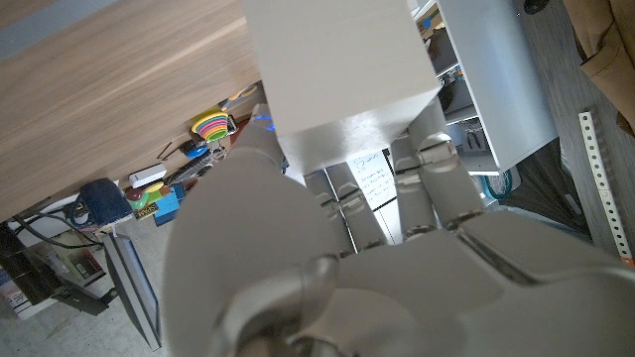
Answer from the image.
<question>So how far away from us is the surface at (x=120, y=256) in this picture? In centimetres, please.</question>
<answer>69.5 centimetres</answer>
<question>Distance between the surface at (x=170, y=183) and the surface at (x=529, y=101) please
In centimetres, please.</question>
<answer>194.0 centimetres</answer>
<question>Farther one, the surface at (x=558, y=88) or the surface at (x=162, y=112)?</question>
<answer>the surface at (x=558, y=88)</answer>
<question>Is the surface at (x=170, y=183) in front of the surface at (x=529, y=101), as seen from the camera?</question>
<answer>yep</answer>
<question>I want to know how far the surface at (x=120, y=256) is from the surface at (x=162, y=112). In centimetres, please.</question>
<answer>59.7 centimetres</answer>
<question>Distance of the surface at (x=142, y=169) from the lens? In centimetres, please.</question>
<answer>70.6 centimetres</answer>
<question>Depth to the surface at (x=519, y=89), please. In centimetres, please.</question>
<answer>125.2 centimetres</answer>
